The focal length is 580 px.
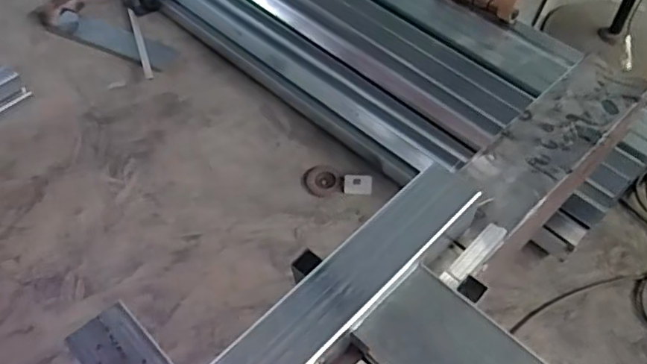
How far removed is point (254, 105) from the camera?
171.7cm

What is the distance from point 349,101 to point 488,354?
138.7 centimetres

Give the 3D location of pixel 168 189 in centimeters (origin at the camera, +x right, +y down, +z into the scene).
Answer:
(-41.6, 2.1, 155.0)

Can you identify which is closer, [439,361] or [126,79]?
[439,361]

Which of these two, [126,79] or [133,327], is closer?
[133,327]

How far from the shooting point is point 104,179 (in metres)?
1.595

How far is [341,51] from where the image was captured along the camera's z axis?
1.798 m

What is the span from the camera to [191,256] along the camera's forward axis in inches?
56.03

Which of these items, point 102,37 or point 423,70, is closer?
point 423,70

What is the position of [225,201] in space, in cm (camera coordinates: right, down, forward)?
(-25.8, 5.0, 151.8)

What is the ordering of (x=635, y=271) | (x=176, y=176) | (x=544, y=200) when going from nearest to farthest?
(x=544, y=200)
(x=635, y=271)
(x=176, y=176)

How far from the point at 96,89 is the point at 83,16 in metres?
0.328

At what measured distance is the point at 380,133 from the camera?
1.648 m

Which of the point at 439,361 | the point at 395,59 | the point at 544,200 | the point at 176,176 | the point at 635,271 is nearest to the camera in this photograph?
the point at 439,361

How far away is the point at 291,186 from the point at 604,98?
3.322ft

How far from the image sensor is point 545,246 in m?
1.382

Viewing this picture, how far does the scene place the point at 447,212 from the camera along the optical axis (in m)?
0.455

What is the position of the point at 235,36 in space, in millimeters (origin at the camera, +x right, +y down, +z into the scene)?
(-279, -463, 1839)

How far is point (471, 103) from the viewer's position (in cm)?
164.2

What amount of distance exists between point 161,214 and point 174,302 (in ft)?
0.825

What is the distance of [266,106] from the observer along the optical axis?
1.718 m

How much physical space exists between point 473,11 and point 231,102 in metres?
0.824

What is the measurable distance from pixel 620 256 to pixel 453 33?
80.9 cm
